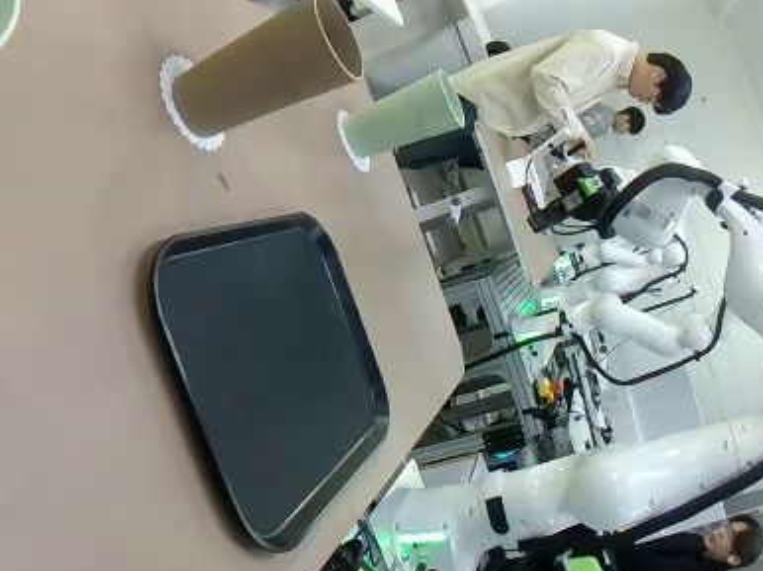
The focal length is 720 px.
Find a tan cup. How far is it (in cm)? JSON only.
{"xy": [303, 56], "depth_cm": 56.2}
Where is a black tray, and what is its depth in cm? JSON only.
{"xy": [271, 358], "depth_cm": 63.8}
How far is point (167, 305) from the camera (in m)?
0.520
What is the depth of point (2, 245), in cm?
38.6
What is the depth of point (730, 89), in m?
4.276
